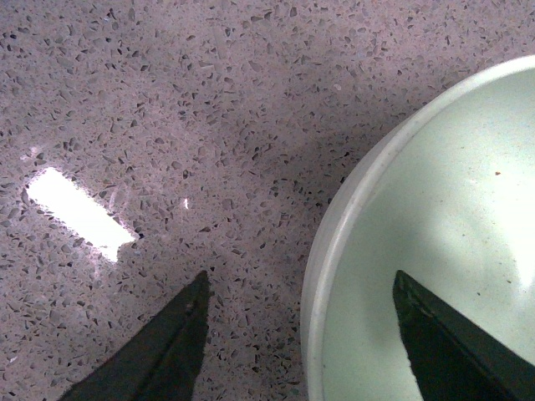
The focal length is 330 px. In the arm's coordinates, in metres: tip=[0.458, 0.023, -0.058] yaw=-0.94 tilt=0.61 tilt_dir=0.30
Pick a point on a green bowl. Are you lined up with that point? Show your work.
Green bowl: at (443, 217)
Going straight down, the gripper lands at: (275, 268)
Gap right in the picture: about 0.066 m
Gap up in the picture: about 0.019 m
Picture right, in the arm's axes = (cos(yaw), sin(yaw)) = (cos(-0.94), sin(-0.94)) = (0.590, -0.808)
Picture up, in the arm's axes = (-sin(yaw), cos(yaw)) = (0.808, 0.590)
Move = gap right * picture right + gap up * picture up = 0.066 * (0.590, -0.808) + 0.019 * (0.808, 0.590) = (0.054, -0.042) m
Goal = tip + move = (0.458, 0.023) + (0.054, -0.042) = (0.512, -0.019) m
Length of the move = sqrt(0.054^2 + (-0.042)^2) = 0.068 m
Lined up (within 0.02 m)? 0.068 >= 0.02, so no
